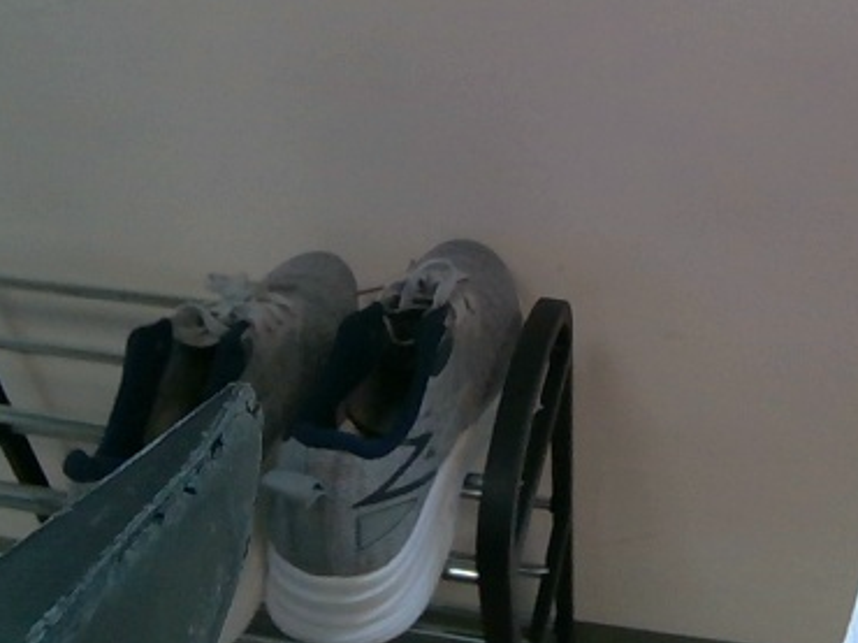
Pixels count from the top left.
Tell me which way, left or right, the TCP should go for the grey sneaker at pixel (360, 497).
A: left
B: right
A
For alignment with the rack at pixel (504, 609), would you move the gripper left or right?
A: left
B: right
A
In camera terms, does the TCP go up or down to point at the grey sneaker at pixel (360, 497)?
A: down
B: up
A
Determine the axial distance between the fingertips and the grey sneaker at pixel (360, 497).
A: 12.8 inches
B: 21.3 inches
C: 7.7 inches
C
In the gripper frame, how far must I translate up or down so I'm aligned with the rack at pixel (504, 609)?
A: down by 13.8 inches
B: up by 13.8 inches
A
